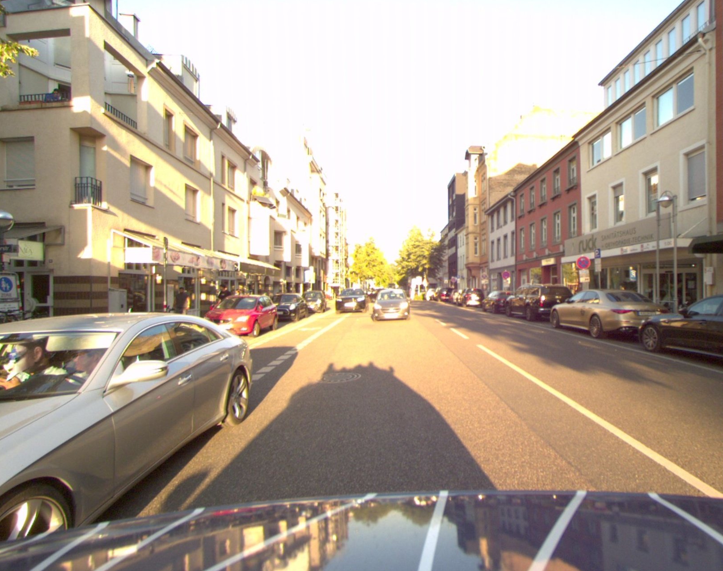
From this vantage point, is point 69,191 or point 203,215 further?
point 203,215

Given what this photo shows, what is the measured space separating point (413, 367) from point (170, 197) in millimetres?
15358

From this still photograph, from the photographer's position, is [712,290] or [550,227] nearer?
[712,290]

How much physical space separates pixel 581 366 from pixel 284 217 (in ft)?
104

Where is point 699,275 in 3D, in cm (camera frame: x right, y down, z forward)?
(1328, -41, 1365)

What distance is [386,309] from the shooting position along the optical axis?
18.1m

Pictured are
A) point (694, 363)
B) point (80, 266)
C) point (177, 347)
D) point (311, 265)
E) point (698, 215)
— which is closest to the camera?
point (177, 347)

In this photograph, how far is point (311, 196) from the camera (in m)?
51.7

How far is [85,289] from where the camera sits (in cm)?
1473

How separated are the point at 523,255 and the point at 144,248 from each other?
81.1 feet

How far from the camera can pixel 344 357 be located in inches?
395

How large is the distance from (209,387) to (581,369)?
6.36m

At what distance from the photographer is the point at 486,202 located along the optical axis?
43568 millimetres

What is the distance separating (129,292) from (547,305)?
16802mm

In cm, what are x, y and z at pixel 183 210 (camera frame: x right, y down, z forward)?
(-772, -340, 2055)

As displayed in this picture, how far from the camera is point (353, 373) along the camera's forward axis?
26.5 feet

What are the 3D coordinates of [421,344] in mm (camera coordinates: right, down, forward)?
(1756, 1648, 11218)

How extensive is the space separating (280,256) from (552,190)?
22.4 metres

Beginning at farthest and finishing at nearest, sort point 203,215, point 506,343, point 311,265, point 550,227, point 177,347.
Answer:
1. point 311,265
2. point 550,227
3. point 203,215
4. point 506,343
5. point 177,347

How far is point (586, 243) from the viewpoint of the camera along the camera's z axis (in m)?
17.8

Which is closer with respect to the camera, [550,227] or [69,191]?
[69,191]

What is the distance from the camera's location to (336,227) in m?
64.6

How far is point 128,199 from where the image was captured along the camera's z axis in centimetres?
1690
